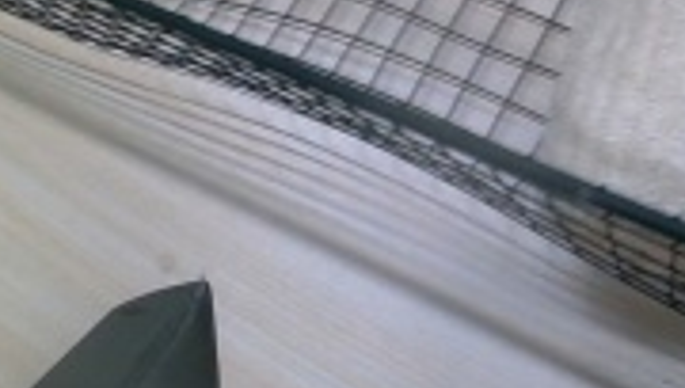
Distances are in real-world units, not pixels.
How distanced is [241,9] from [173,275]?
0.288 ft

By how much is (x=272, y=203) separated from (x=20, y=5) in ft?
0.417

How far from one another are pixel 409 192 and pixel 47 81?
0.458 ft

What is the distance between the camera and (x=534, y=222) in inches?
8.18

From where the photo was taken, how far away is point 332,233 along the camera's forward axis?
0.765 feet

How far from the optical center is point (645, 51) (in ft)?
0.498

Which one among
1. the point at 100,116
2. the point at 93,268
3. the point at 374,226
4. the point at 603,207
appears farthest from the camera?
the point at 100,116

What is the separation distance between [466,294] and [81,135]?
0.142m

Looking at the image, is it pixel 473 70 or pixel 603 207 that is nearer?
pixel 603 207

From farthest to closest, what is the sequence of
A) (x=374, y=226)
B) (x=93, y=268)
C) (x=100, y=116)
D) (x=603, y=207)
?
1. (x=100, y=116)
2. (x=93, y=268)
3. (x=374, y=226)
4. (x=603, y=207)

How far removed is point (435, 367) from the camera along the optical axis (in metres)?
0.208

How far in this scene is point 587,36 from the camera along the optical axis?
164 millimetres

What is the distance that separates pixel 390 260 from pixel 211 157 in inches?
2.71

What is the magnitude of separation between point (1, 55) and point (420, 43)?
0.155 metres

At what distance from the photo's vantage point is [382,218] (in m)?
0.229

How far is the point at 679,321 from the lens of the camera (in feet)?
0.617

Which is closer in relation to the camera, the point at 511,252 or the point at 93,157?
the point at 511,252

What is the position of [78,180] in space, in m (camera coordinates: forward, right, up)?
(0.275, -0.083, 0.003)

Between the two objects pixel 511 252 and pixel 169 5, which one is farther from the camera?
pixel 169 5

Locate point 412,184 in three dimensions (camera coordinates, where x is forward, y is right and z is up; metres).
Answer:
(0.229, 0.020, 0.002)

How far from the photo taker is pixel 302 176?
0.243m

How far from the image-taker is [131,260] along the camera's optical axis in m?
0.256

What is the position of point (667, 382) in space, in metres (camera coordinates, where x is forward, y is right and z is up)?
(0.184, 0.077, -0.044)
